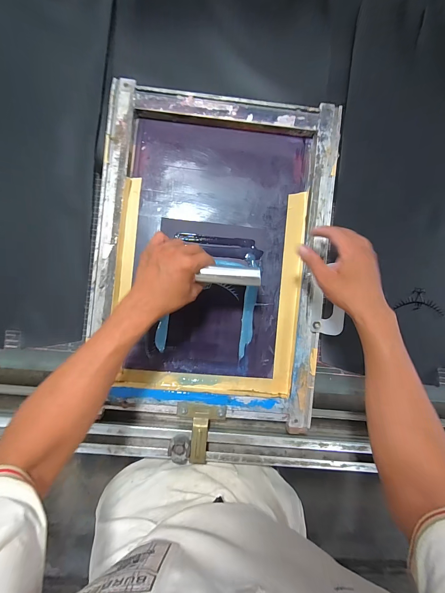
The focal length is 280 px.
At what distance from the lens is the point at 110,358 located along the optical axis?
1.096ft

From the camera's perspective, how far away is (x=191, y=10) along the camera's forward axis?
1.675 ft

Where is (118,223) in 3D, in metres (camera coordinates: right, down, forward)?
(-0.177, -0.124, 0.481)

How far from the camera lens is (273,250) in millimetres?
515

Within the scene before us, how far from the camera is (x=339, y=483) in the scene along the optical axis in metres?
1.410

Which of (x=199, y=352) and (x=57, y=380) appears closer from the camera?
(x=57, y=380)

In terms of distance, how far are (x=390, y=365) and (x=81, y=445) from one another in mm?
480

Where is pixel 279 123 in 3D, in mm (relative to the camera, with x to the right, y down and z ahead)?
(100, -302, 492)

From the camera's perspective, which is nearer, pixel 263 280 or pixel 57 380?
pixel 57 380

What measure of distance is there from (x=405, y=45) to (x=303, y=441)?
30.33 inches

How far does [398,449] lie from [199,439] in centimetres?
29.2

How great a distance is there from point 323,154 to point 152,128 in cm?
30.8

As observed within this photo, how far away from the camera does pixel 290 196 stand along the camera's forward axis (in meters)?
0.517

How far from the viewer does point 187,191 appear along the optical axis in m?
0.510

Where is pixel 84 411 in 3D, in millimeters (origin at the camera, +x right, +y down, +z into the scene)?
(-155, 129, 316)

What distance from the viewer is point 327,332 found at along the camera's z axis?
1.570ft

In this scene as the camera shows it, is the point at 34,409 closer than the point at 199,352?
Yes

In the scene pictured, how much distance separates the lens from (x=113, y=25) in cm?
49.7

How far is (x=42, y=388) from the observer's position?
1.016ft

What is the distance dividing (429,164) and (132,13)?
0.618 metres

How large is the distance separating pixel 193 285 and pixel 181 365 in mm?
184
